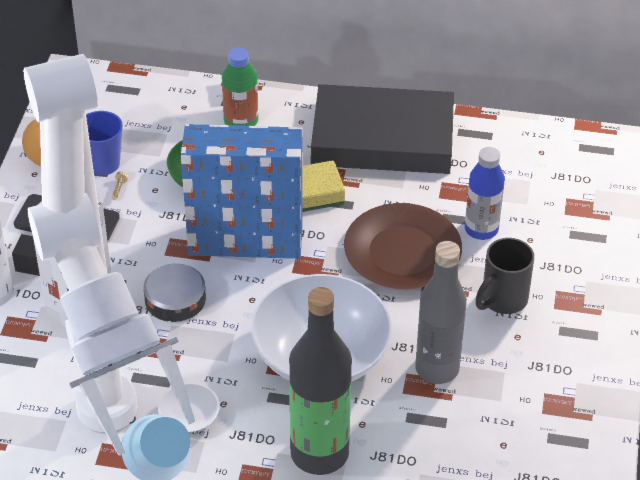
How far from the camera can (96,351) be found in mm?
1816

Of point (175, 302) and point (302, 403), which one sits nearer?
point (302, 403)

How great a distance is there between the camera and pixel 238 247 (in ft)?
7.874

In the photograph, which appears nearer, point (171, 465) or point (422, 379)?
point (171, 465)

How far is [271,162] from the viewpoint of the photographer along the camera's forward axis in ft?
7.465

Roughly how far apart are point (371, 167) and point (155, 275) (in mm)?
394

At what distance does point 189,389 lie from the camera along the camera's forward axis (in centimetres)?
223.5

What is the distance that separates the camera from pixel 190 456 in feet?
7.139

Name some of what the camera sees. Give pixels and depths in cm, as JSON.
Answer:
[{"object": "cup", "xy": [105, 141], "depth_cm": 246.6}, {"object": "plate", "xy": [398, 244], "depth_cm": 242.8}]

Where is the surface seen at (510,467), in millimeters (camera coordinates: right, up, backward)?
(244, -291, -2167)

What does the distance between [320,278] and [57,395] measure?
1.274 feet

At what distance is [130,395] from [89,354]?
0.393 meters

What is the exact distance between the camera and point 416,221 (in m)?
2.454

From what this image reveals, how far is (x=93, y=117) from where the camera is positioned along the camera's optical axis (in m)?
2.512

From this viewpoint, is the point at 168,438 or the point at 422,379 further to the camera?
the point at 422,379

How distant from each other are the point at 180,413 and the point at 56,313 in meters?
0.238

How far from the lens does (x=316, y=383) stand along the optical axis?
2.022m

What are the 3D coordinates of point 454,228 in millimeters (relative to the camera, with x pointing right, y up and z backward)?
(194, 17, -2436)
